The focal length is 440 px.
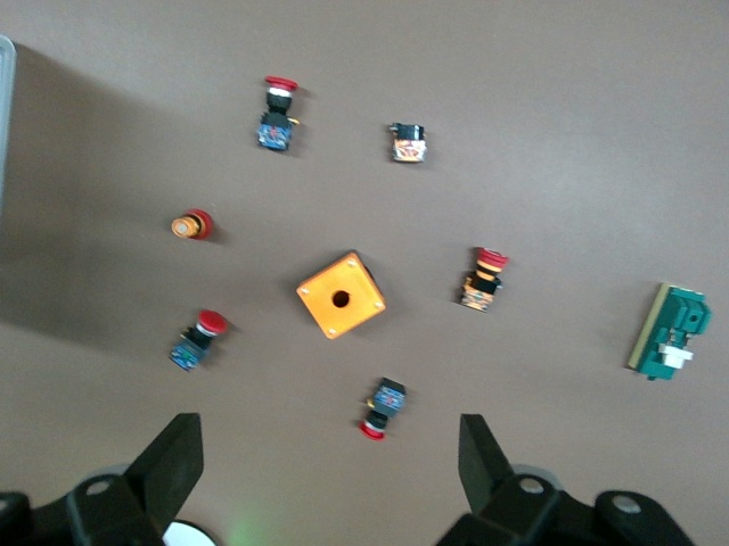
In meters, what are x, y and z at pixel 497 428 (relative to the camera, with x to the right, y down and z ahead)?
(0.182, 0.212, 0.619)

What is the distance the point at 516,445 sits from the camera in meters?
0.625

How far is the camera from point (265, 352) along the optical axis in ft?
1.952

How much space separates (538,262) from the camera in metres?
0.564

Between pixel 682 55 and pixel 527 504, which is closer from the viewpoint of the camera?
pixel 527 504

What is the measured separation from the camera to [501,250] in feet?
1.840

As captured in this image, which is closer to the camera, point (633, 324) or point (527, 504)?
point (527, 504)

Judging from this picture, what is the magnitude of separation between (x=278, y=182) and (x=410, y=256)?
0.189m

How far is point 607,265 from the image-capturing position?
56.4 centimetres

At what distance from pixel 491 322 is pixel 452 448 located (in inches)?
7.66

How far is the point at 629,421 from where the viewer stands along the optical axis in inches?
24.20

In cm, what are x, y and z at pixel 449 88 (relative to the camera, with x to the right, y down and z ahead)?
(9.6, -22.3, 51.7)

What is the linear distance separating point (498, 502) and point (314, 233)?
47.9cm

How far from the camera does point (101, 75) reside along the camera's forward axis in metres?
0.517

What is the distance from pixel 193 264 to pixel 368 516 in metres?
0.446

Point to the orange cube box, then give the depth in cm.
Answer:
(341, 296), 52.1 cm

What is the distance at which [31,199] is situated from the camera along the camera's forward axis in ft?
1.806
